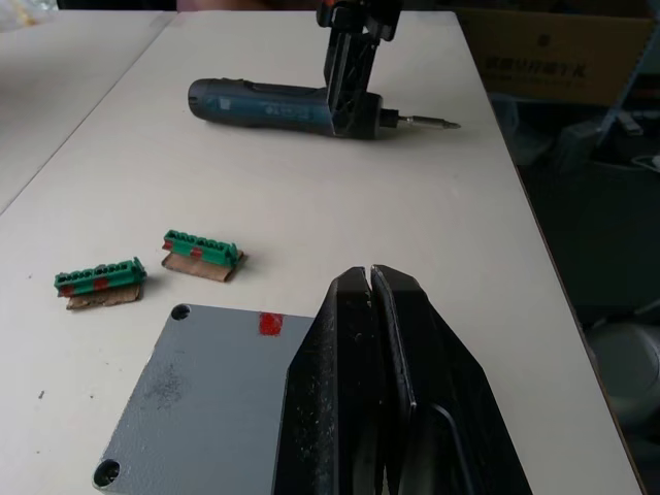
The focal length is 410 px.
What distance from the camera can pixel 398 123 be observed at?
0.367 metres

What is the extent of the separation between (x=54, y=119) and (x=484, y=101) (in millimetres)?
413

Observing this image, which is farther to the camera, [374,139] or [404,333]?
[374,139]

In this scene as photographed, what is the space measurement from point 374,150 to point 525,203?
12.5 centimetres

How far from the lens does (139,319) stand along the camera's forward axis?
23.5 cm

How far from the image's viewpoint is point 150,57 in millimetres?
470

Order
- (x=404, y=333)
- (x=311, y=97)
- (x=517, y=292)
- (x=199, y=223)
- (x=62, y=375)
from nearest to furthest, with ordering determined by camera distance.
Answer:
(x=404, y=333)
(x=62, y=375)
(x=517, y=292)
(x=199, y=223)
(x=311, y=97)

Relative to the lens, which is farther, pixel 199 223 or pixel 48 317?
pixel 199 223

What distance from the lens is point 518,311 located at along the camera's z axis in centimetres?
23.5

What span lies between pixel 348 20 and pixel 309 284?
17.0 centimetres

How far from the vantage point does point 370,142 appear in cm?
34.7

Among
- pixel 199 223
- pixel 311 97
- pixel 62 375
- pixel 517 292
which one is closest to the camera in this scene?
pixel 62 375

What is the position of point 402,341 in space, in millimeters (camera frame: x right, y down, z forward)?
(12, 15, 65)

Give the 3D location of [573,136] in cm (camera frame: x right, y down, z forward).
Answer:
(75.7, -34.1, 124.9)

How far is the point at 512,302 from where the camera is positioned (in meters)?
0.240

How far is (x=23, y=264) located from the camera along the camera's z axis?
263 millimetres

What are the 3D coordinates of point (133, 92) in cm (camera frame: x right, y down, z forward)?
(-20.3, -15.9, 41.5)

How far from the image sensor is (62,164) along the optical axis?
0.336 m

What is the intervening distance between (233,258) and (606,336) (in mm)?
324

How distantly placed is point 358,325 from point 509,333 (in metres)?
0.188

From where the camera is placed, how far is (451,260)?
26.2 cm

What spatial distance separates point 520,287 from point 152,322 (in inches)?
8.69

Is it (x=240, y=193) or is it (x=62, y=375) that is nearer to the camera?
(x=62, y=375)
